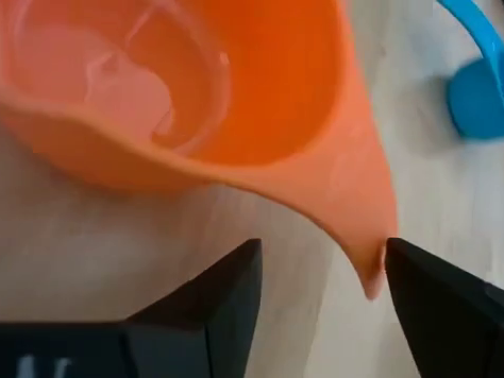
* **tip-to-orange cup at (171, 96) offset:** Left 0.049 m, up 0.046 m, forward 0.020 m.
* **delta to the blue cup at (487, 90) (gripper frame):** Right 0.129 m, up 0.039 m, forward 0.157 m.
